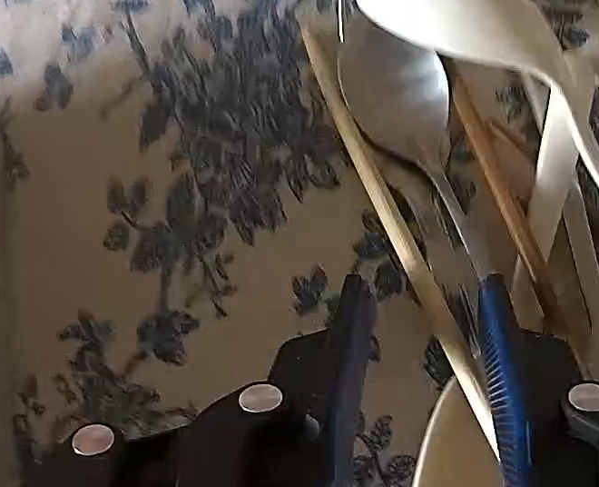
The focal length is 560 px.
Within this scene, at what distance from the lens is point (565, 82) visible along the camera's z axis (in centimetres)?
12.8

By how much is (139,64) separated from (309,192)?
0.248 feet

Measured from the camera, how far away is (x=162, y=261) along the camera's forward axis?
0.517ft

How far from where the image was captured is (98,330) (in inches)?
6.09

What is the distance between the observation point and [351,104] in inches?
6.11

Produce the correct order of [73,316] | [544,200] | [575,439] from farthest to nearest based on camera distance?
[73,316] → [544,200] → [575,439]

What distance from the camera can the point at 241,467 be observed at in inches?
2.81

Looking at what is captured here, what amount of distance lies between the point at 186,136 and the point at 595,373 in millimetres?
135

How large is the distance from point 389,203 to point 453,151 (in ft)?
0.082

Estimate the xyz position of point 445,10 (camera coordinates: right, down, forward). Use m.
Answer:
(0.036, -0.060, 0.131)

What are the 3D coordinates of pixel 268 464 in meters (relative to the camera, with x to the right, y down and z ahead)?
(-0.006, 0.032, 0.078)

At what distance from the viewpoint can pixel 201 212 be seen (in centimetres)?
16.0

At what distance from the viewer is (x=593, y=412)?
0.233ft

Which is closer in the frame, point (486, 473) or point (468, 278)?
point (486, 473)

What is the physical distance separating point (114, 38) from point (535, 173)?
0.485 ft

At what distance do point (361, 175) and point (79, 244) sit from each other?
8.8 cm

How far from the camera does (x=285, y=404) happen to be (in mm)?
83

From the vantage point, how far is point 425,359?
141 millimetres

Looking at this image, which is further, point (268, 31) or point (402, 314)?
point (268, 31)

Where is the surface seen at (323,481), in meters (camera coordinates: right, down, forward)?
(0.002, 0.034, 0.074)

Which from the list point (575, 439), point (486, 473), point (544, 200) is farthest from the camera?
point (544, 200)

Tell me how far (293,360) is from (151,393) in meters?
0.070

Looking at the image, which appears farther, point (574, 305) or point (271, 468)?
point (574, 305)
